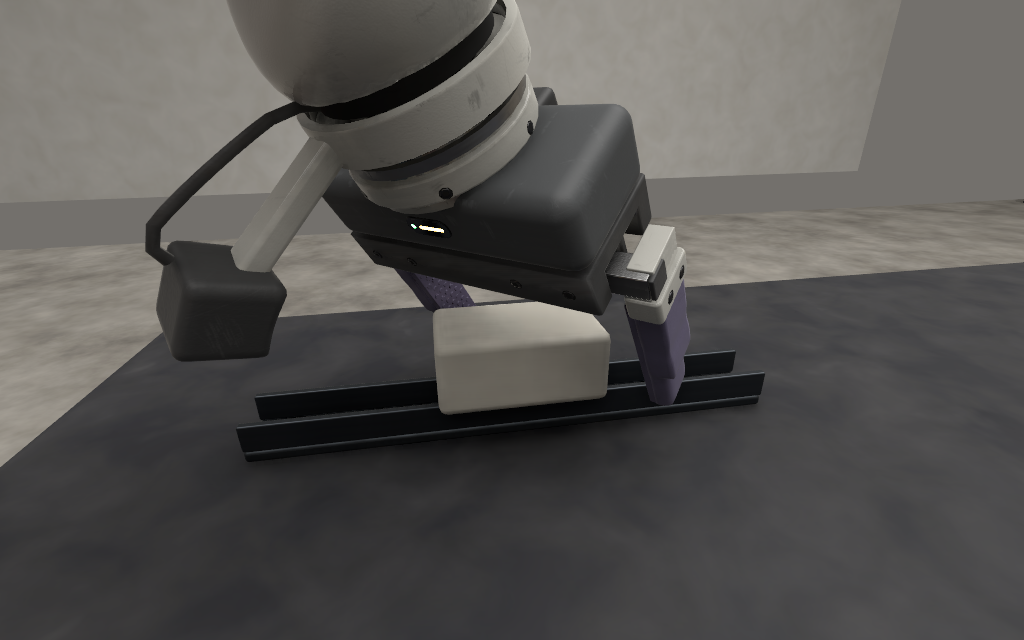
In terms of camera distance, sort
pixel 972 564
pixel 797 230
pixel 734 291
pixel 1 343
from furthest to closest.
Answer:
pixel 797 230 > pixel 1 343 > pixel 734 291 > pixel 972 564

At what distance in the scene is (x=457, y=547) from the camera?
177 millimetres

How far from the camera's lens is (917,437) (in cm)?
23.3

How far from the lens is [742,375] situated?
0.822 feet

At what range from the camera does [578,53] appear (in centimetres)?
643.3

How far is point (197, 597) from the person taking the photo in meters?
0.16

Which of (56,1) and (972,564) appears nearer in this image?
(972,564)

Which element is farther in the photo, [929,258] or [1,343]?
[929,258]

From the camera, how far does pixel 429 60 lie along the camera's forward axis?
4.34 inches

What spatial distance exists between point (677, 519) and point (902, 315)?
308 mm

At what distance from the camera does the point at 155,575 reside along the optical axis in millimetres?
168

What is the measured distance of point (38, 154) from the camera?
586.2 centimetres

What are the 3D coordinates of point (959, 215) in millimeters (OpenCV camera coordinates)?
(4160, -971, 4475)

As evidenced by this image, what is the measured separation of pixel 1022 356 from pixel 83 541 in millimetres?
506

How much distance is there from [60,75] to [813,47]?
9.73m

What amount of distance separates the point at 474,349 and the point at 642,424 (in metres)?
0.10

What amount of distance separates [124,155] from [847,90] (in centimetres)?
1006.4

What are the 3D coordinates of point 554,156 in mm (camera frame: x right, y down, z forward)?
(12, -45, 134)

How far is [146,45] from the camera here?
18.470ft

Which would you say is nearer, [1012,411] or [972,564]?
[972,564]

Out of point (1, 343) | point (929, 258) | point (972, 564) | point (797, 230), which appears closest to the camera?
point (972, 564)

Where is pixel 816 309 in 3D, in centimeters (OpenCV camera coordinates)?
(24.2, -0.8, 38.3)

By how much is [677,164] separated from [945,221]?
3596 mm
